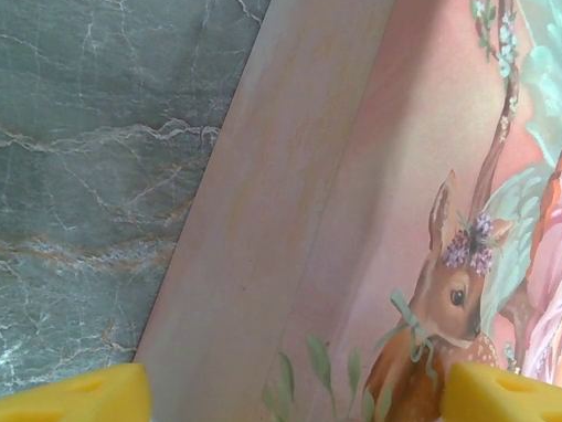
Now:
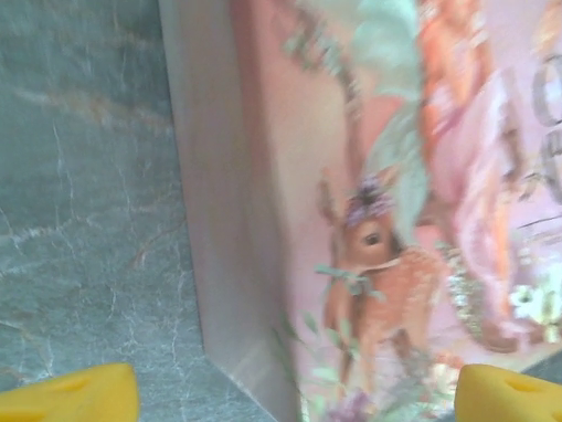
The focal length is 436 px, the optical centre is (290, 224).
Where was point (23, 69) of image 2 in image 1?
out of view
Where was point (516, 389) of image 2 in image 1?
on the gripper
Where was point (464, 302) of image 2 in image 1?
out of view
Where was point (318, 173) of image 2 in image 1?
moved
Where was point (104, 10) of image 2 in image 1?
out of view
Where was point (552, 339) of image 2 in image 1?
out of view
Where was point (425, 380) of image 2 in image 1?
out of view
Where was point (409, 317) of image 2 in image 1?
out of view
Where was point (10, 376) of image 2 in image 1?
out of view
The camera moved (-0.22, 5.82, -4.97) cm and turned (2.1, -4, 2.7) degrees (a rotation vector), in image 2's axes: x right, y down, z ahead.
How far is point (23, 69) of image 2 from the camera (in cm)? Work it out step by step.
In image 1: out of view, so can't triangulate
Depth by eye ≈ 15.2 cm
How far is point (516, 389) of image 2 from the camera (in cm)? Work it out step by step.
In image 1: it moves with the camera, so can't triangulate
Depth by eye ≈ 7.8 cm
